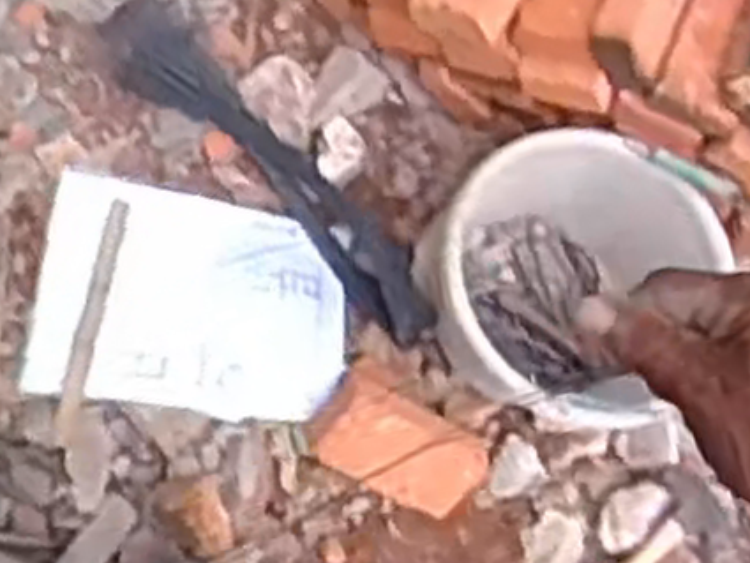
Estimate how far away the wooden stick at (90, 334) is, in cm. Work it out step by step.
Edge pixels: (120, 200), (59, 443)
Real size ≈ 24.3 cm
Size in pixels = √((120 − 59)² + (443 − 200)²) = 251 px
Focal length ≈ 1400 px
Distance from the camera = focal length × real size ÷ size in pixels = 1400 × 24.3 ÷ 251 = 135.5 cm
